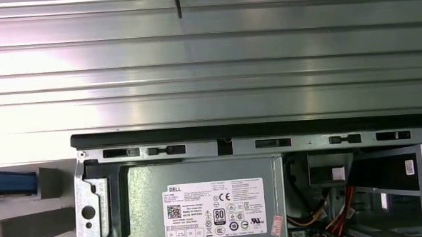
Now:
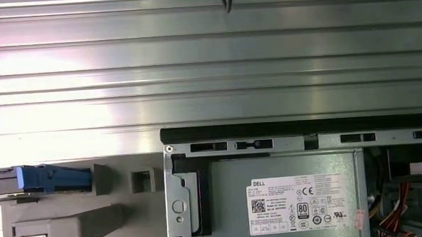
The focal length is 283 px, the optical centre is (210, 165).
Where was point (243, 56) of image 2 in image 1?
[196, 59]
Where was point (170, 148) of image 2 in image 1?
[82, 153]
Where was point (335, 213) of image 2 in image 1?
[252, 219]
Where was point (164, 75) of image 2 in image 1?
[117, 78]
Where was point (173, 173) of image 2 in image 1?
[84, 179]
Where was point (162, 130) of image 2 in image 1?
[74, 135]
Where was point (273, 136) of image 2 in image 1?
[185, 142]
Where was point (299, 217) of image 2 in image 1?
[215, 223]
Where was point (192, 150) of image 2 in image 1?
[105, 155]
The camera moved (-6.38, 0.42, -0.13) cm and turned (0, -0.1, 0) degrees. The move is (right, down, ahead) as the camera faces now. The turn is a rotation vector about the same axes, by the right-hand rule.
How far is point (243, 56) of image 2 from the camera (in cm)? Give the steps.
Same point in image 1: (196, 59)
Lens distortion: small
Without the rotation = (196, 59) rotated by (0, 0.1, 0) degrees = (196, 59)
Parallax in x = 196 − 243 = -47 px
Pixels from centre = 196 − 210 = -14 px
Depth = (focal length × move right − pixels from centre × move ahead) ÷ parallax = (283 × (-6.38) − (-14) × (-0.13)) ÷ (-47) = (-1805.54 − 1.82) ÷ (-47) = -1807.36 ÷ (-47) = 38.5 cm
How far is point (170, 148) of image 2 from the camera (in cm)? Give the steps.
Same point in image 1: (82, 153)
Lens distortion: small
Without the rotation = (82, 153) rotated by (0, 0.1, 0) degrees = (83, 153)
Parallax in x = 83 − 170 = -87 px
Pixels from centre = 83 − 210 = -127 px
Depth = (focal length × move right − pixels from centre × move ahead) ÷ parallax = (283 × (-6.38) − (-127) × (-0.13)) ÷ (-87) = (-1805.54 − 16.51) ÷ (-87) = -1822.05 ÷ (-87) = 20.9 cm
